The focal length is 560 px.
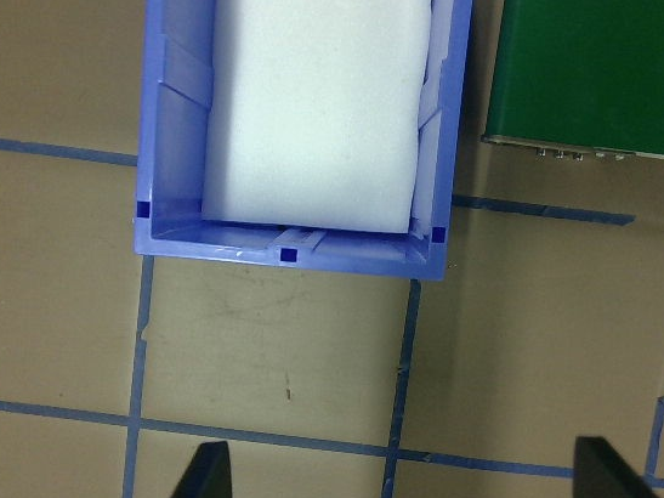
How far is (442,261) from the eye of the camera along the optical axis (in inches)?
14.10

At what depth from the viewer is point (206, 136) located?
1.502ft

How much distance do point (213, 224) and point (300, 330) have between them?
0.410ft

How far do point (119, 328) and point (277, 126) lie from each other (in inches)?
9.28

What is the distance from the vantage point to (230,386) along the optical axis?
1.703 ft

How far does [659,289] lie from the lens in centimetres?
48.8

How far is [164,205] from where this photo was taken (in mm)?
386

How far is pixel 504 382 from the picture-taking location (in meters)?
0.51

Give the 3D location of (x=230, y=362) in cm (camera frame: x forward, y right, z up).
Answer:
(51.7, -9.3, -10.4)

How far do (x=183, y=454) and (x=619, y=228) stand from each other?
1.461 ft

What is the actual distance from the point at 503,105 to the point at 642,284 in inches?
8.57

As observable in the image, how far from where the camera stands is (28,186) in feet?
1.67

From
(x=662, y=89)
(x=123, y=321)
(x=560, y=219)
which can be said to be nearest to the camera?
(x=662, y=89)

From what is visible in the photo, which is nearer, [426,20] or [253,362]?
[426,20]

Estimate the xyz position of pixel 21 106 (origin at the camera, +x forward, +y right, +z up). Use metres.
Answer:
(0.502, -0.271, 0.125)

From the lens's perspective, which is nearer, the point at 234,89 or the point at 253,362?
the point at 234,89

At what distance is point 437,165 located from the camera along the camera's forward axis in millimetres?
360

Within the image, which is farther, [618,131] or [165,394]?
[165,394]

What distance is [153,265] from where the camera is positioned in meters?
0.51

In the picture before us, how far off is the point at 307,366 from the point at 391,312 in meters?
0.09

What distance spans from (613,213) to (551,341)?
12.6cm

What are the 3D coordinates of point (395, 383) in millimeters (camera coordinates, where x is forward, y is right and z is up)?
(510, 58, -123)

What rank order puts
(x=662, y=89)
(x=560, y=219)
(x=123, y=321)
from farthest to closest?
1. (x=123, y=321)
2. (x=560, y=219)
3. (x=662, y=89)
